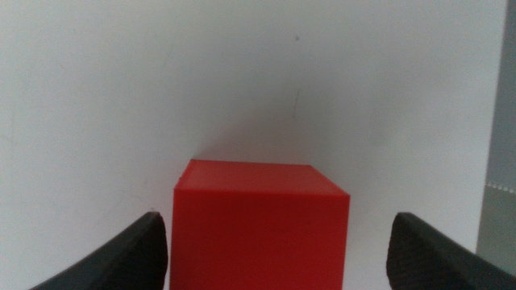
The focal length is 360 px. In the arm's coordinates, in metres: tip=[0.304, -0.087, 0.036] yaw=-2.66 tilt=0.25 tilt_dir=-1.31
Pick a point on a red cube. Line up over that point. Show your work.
Red cube: at (260, 225)
Spot straight below the gripper: (278, 241)
Gap right in the image ≈ -0.007 m
Gap up in the image ≈ 0.012 m
Image right, in the arm's axes = (cos(yaw), sin(yaw)) = (cos(-2.66), sin(-2.66)) = (-0.886, -0.463)
Image up, in the arm's axes = (-sin(yaw), cos(yaw)) = (0.463, -0.886)
Move = gap right × image right + gap up × image up = -0.007 × (-0.886, -0.463) + 0.012 × (0.463, -0.886) = (0.012, -0.007) m
New position = tip + move = (0.304, -0.087) + (0.012, -0.007) = (0.316, -0.094) m
Distance to move = √(0.012² + (-0.007)²) = 0.014 m
Lined up before the move (within 0.02 m)? 0.014 < 0.02, so yes
